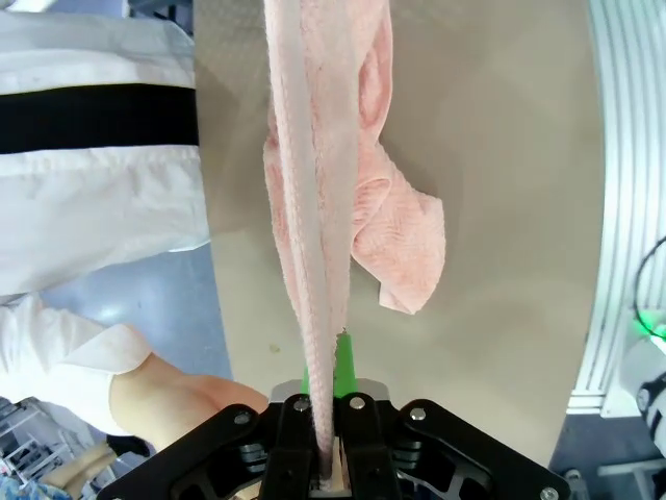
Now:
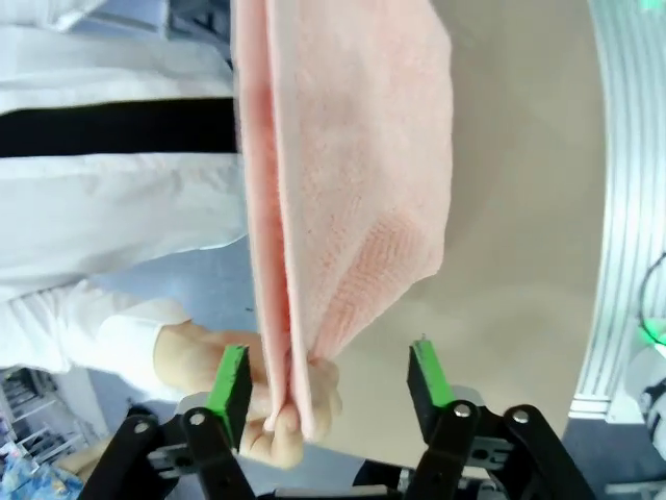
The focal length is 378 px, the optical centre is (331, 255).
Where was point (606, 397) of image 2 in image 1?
[600, 391]
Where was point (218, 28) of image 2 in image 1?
[179, 19]
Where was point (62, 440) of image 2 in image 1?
[49, 451]
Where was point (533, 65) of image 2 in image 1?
[518, 42]
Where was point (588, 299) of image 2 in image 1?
[584, 296]
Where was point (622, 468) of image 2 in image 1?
[614, 451]
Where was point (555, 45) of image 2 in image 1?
[542, 21]
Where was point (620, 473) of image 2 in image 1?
[612, 456]
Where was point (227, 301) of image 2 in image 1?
[201, 303]
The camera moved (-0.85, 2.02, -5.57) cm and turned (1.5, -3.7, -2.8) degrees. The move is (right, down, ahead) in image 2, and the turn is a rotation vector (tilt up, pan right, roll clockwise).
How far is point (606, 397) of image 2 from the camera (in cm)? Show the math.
Match in image 1: (600, 391)
Lens distortion: too large to triangulate
Estimated depth ≈ 60.4 cm
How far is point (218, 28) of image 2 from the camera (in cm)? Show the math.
Match in image 1: (179, 19)
Lens distortion: too large to triangulate
Estimated depth ≈ 145.9 cm
